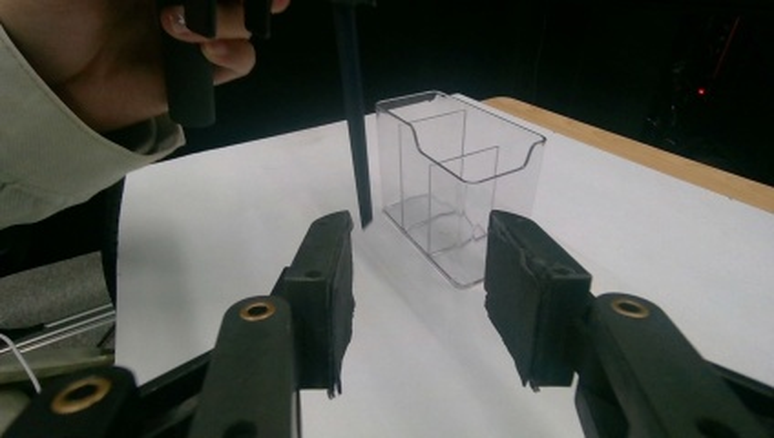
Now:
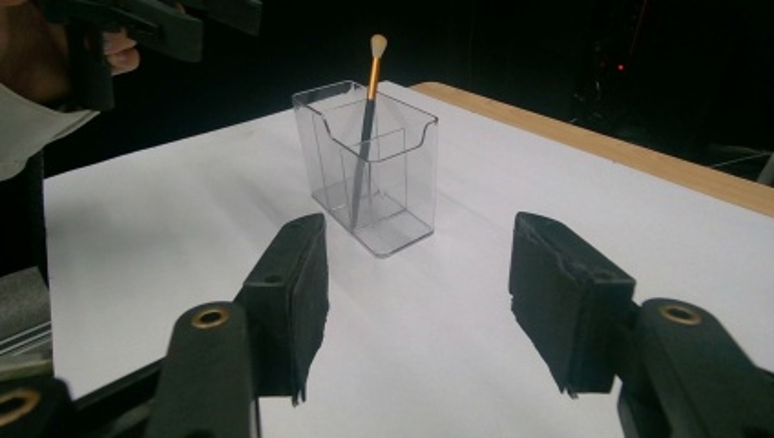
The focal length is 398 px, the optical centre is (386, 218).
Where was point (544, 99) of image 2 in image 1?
[614, 122]
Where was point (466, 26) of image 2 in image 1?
[535, 42]
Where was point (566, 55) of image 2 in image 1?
[643, 77]
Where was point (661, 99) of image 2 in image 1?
[750, 128]
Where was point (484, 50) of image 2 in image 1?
[552, 67]
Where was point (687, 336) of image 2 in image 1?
on the gripper
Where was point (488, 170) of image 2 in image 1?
[577, 197]
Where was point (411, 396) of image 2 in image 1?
out of view
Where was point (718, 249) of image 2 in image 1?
out of view
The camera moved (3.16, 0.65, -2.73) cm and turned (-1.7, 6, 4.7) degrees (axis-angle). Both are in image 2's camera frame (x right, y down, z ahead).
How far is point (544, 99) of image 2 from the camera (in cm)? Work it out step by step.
Same point in image 1: (614, 122)
Lens distortion: small
With the camera's turn undone = (614, 122) rotated by (1.7, -6, -4.7) degrees = (555, 99)
Parallax in x = 555 - 544 = 11 px
Pixels from centre = 555 - 386 = 169 px
Depth = (focal length × move right - pixels from centre × move ahead) / parallax = (398 × 3.16 - 169 × (-2.73)) / 11 = (1257.68 - (-461.37)) / 11 = 1719.05 / 11 = 156.3 cm
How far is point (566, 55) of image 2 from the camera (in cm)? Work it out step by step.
Same point in image 1: (643, 77)
Lens distortion: small
With the camera's turn undone = (643, 77) rotated by (1.7, -6, -4.7) degrees = (578, 54)
Parallax in x = 578 - 566 = 12 px
Pixels from centre = 578 - 386 = 192 px
Depth = (focal length × move right - pixels from centre × move ahead) / parallax = (398 × 3.16 - 192 × (-2.73)) / 12 = (1257.68 - (-524.16)) / 12 = 1781.84 / 12 = 148.5 cm
